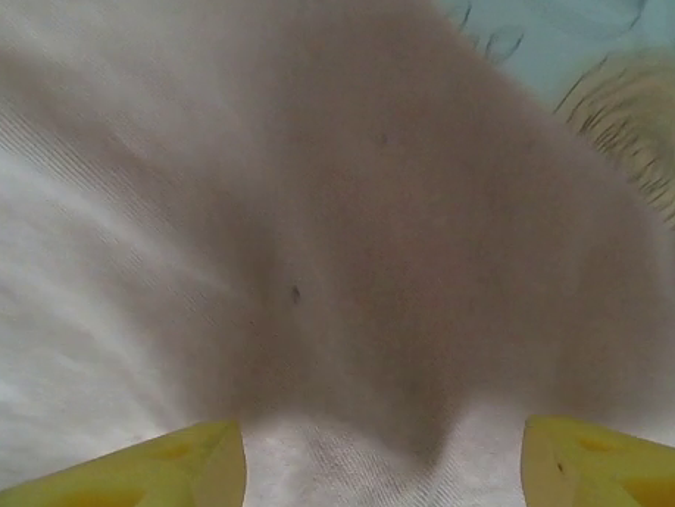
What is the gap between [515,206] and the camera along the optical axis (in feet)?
0.342

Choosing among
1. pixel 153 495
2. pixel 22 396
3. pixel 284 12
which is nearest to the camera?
pixel 153 495

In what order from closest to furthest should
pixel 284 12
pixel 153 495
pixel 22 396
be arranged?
pixel 153 495 < pixel 284 12 < pixel 22 396

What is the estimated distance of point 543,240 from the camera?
0.105 metres

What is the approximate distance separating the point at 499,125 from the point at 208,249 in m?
0.058

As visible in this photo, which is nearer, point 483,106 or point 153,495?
point 153,495

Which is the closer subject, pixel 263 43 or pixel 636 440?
pixel 636 440

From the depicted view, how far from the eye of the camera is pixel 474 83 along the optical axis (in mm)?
99

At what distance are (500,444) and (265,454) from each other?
0.048 meters

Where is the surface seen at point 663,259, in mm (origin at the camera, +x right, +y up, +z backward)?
(62, -1, -105)

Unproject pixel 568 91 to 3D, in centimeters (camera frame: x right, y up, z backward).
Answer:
(4.1, 2.9, -9.9)

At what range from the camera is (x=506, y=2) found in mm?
96

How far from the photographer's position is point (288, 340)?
11.3 centimetres

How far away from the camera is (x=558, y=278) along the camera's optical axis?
10.7 cm

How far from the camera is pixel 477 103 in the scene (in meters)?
0.100

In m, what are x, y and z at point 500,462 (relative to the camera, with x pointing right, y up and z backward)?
(0.033, -0.042, -0.116)

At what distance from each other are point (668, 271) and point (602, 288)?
0.043ft

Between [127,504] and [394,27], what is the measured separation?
83 mm

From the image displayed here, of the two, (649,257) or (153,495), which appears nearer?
(153,495)

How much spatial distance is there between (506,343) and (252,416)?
0.172ft

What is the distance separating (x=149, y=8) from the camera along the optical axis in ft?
0.329

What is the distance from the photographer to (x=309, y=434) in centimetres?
11.7

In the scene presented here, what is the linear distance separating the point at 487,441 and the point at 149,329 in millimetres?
70
